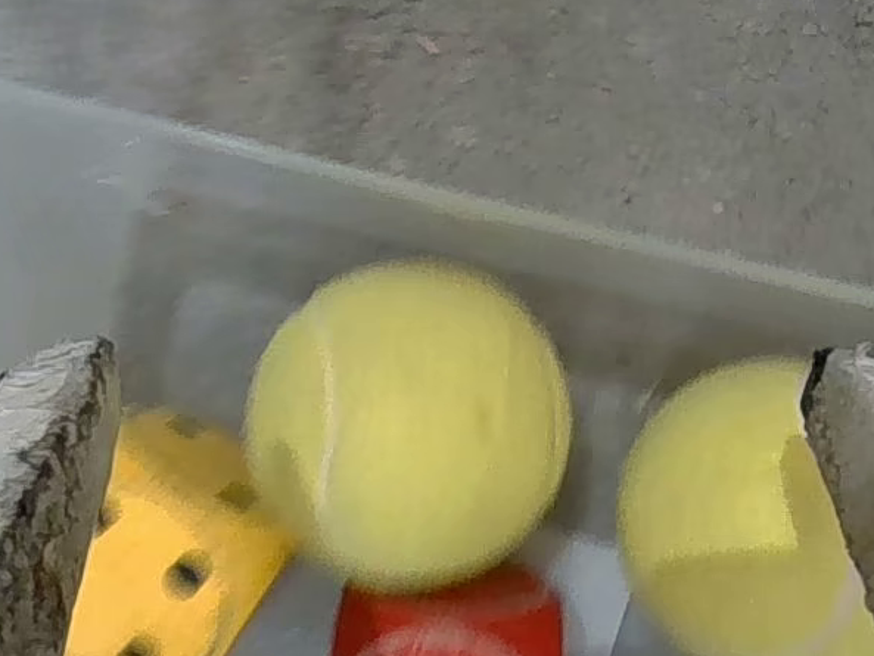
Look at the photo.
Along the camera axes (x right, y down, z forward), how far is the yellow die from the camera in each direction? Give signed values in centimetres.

(-3.9, 2.5, 18.9)

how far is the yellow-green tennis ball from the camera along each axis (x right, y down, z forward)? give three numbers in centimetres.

(0.5, -0.5, 17.2)

